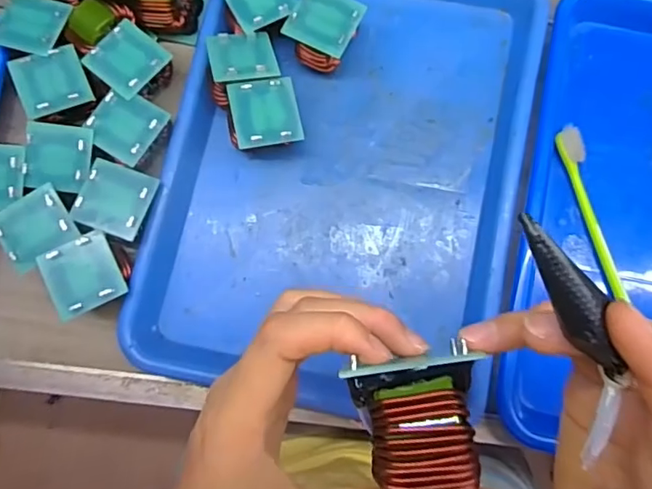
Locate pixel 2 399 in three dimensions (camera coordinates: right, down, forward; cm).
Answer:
(-65.8, 31.2, 114.1)

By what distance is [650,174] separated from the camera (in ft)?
1.27

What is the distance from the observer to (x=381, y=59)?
402 mm

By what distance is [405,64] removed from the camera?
39.9 centimetres

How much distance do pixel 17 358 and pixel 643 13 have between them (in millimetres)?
522

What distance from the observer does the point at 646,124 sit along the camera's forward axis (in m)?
0.39

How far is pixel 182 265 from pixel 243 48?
0.16m

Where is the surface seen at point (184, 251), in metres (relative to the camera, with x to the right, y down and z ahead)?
(-0.103, 0.004, 0.395)

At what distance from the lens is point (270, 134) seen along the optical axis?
359 mm

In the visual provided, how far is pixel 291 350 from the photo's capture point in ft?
0.58

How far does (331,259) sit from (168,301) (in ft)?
0.40

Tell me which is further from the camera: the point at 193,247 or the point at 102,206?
the point at 193,247

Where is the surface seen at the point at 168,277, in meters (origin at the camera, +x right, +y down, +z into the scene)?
(-0.113, 0.023, 0.391)

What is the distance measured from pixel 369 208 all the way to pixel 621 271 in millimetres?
183

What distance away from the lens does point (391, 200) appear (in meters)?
0.39

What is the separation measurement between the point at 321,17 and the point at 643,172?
26.2 centimetres

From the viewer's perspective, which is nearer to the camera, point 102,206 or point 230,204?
point 102,206

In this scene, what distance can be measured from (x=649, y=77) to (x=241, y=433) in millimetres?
393

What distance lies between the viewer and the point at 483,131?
1.264 feet

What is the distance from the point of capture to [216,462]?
186 mm

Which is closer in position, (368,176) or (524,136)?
(524,136)
